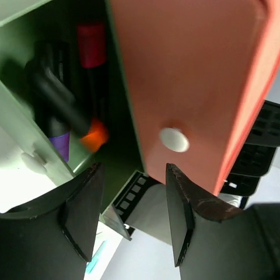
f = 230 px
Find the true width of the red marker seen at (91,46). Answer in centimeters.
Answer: 2.0
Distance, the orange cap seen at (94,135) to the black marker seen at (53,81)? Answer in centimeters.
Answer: 6.2
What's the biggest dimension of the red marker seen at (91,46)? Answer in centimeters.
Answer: 8.3
